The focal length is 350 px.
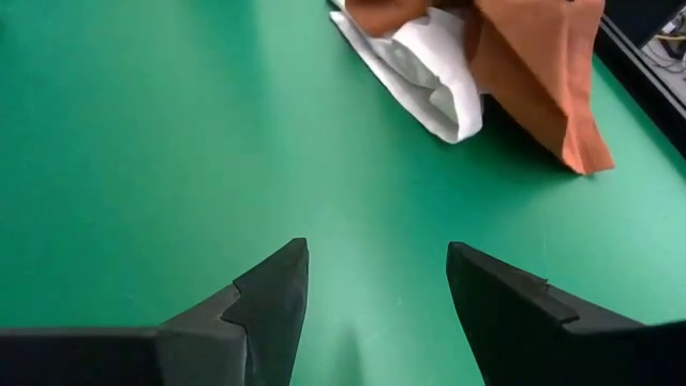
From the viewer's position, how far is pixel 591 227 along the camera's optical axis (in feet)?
0.80

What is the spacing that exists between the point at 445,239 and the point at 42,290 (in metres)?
0.21

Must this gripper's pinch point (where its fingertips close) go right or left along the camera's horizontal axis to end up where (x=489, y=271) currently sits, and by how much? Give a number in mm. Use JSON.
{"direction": "right", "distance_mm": 23}

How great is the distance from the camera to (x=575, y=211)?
0.812 feet

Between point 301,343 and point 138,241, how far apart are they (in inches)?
3.95

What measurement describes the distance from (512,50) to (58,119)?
0.916 feet

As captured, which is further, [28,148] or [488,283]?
[28,148]

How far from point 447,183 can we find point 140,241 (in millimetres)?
188

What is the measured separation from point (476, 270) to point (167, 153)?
0.19 m

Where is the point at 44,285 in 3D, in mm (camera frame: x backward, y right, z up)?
(-164, -143, -42)

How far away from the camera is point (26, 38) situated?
0.741ft

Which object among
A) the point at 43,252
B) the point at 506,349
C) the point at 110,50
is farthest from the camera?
the point at 110,50

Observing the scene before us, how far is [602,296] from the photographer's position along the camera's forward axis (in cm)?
21.8

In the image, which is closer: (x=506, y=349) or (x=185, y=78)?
(x=506, y=349)

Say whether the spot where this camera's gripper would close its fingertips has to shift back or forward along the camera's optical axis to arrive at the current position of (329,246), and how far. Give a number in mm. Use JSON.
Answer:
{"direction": "forward", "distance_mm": 92}

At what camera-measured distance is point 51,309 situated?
0.526 feet

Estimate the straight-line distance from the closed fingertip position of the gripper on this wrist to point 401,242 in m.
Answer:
0.10

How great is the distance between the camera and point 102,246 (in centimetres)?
17.7

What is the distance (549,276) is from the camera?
0.717 feet

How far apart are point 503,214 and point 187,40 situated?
0.838 ft

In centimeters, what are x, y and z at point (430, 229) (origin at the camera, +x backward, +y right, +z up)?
(-21.8, 5.3, -2.1)

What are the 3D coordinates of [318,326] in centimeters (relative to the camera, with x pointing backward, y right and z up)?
(-18.0, -1.4, -6.7)

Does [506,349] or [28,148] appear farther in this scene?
[28,148]

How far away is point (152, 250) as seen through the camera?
181mm

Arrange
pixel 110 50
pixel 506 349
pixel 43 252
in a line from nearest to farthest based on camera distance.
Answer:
pixel 506 349
pixel 43 252
pixel 110 50

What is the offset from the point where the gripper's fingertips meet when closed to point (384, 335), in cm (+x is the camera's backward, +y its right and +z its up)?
(-7.5, 1.0, -5.5)

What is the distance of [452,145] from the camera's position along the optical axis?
0.25 m
